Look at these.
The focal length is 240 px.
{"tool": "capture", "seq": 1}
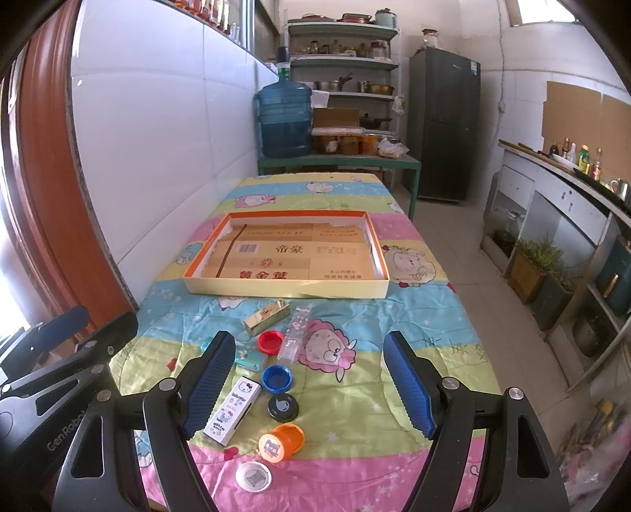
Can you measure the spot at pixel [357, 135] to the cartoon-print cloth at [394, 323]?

~107.4 centimeters

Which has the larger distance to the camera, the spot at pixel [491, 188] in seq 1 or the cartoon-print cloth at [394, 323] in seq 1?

the spot at pixel [491, 188] in seq 1

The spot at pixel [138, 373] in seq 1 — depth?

~22.9 centimeters

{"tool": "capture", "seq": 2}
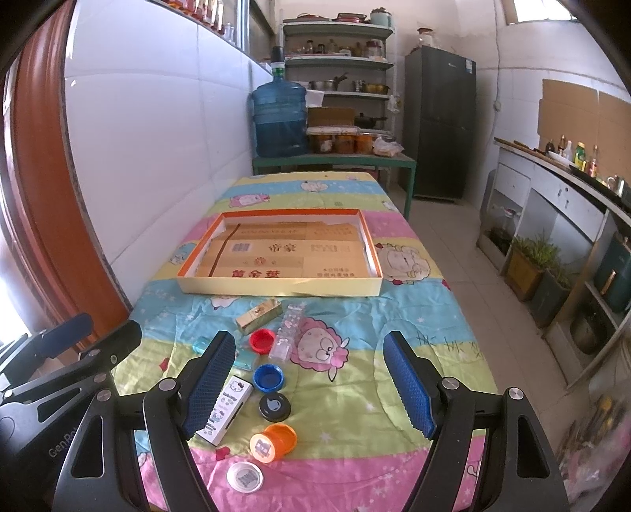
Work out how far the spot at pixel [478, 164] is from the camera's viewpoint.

~178.4 centimeters

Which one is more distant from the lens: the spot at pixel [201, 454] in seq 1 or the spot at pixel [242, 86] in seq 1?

the spot at pixel [242, 86] in seq 1

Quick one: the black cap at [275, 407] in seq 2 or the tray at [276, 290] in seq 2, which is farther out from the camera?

the tray

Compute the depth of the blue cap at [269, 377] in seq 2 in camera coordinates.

~23.9 centimeters

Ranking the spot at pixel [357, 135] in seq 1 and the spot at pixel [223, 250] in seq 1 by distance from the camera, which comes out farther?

the spot at pixel [357, 135] in seq 1

